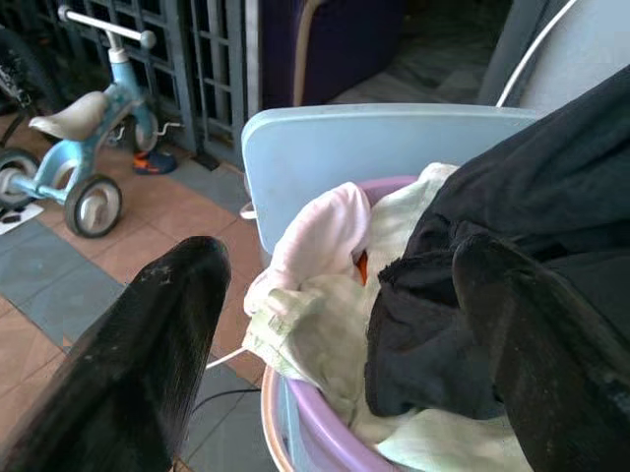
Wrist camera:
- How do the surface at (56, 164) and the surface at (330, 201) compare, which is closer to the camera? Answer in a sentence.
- The surface at (330, 201) is closer to the camera.
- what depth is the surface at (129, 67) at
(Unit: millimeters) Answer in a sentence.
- The depth is 1142 millimeters.
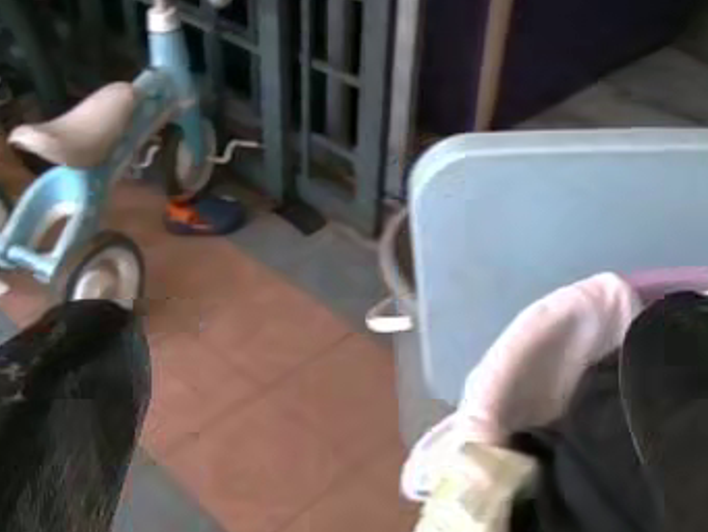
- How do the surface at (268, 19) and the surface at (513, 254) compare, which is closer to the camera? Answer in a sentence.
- The surface at (513, 254) is closer to the camera.
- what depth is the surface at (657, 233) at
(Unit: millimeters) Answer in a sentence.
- The depth is 496 millimeters.
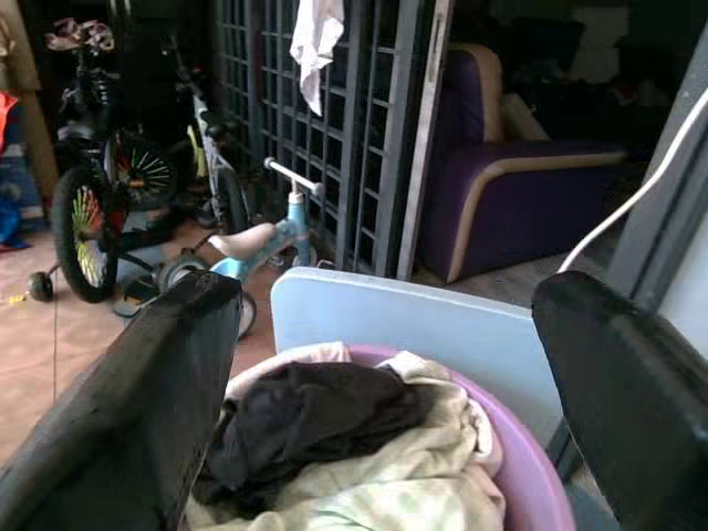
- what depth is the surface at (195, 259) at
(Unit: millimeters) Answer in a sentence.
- The depth is 1420 millimeters.
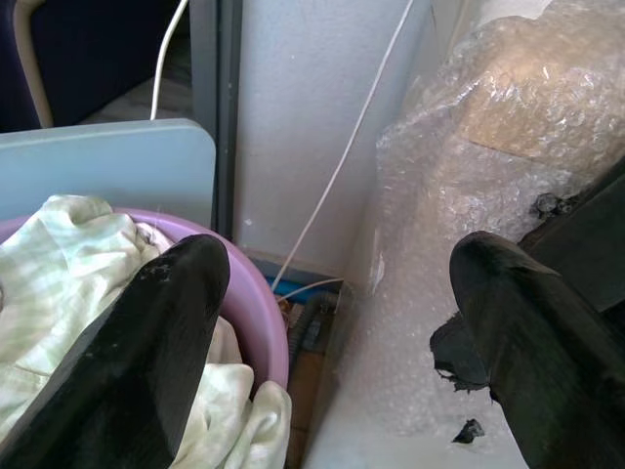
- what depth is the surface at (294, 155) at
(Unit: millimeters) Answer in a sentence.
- The depth is 873 millimeters.
